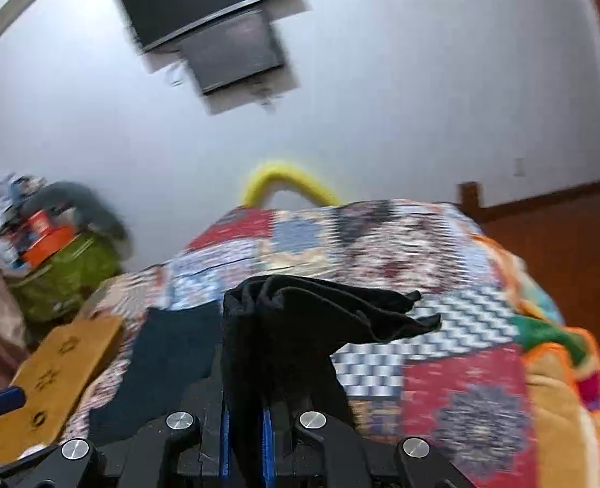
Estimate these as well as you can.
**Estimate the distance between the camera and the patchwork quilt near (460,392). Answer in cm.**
I'd say 34.2cm.

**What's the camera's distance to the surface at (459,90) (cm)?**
About 132.6cm from the camera.

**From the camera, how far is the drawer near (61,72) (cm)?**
I can't tell, because I don't see any drawer.

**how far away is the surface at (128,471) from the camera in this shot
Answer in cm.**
The camera is 5.4cm from the surface at (128,471).

